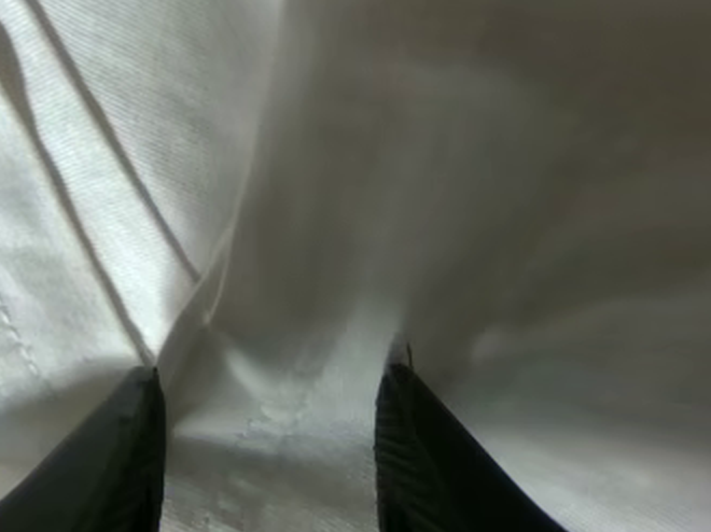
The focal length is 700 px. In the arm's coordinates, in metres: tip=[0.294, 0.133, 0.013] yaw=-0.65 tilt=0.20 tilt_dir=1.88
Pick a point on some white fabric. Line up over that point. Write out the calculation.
White fabric: pixel (567, 3)
Spot straight below the gripper: (276, 399)
Offset right in the picture ~ 0.034 m
Offset up in the picture ~ 0.055 m
Picture right, in the arm's axes = (cos(yaw), sin(yaw)) = (cos(-0.65), sin(-0.65)) = (0.796, -0.605)
Picture up, in the arm's axes = (-sin(yaw), cos(yaw)) = (0.605, 0.796)
Move = offset right * picture right + offset up * picture up = 0.034 * (0.796, -0.605) + 0.055 * (0.605, 0.796) = (0.060, 0.023) m
New position = tip + move = (0.294, 0.133) + (0.060, 0.023) = (0.354, 0.156) m
Distance to move = sqrt(0.060**2 + 0.023**2) = 0.064 m
Lined up to begin with (within 0.02 m)? 0.064 >= 0.02, so no
